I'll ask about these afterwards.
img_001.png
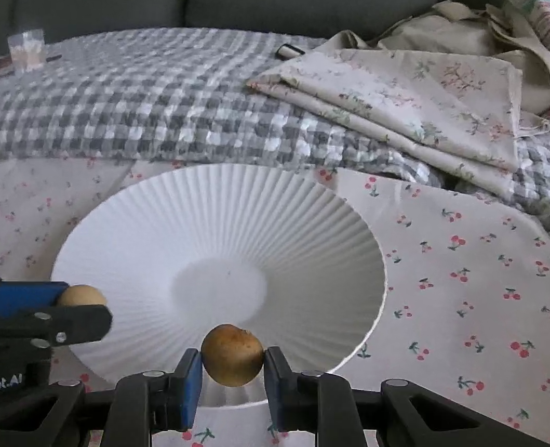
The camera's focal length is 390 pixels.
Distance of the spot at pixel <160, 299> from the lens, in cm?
25.2 centimetres
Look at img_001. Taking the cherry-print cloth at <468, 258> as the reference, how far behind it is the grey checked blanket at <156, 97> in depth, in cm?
14.4 centimetres
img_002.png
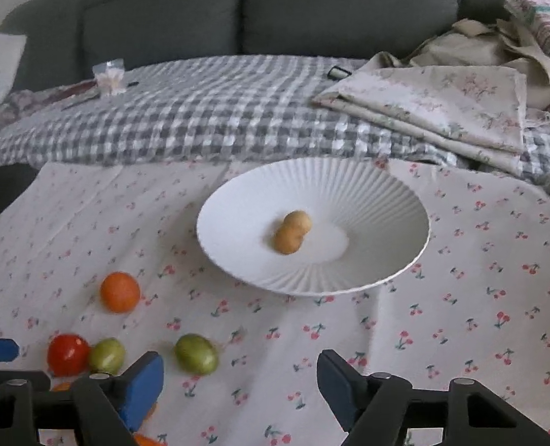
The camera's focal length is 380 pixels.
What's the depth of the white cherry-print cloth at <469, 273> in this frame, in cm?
31.3 centimetres
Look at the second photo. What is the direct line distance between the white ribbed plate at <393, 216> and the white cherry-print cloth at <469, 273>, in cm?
9.2 centimetres
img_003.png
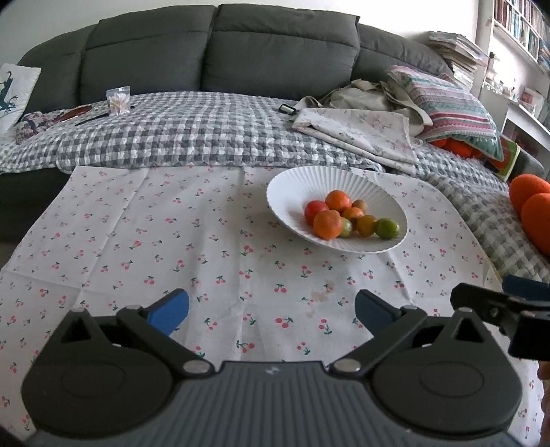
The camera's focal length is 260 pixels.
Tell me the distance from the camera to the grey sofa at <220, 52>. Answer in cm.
80.0 centimetres
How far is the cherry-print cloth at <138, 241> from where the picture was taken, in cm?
31.8 centimetres
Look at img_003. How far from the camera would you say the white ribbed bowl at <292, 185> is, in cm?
40.6 centimetres
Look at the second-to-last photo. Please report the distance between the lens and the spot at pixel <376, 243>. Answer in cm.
34.3 centimetres
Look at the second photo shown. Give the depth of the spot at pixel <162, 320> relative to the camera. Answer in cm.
30.9 centimetres
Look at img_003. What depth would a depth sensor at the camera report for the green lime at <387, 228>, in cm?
31.5 centimetres
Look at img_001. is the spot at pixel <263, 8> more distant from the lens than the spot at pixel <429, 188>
Yes
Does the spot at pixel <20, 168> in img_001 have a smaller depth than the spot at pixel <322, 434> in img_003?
No
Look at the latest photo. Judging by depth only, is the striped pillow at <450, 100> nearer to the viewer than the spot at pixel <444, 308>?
No
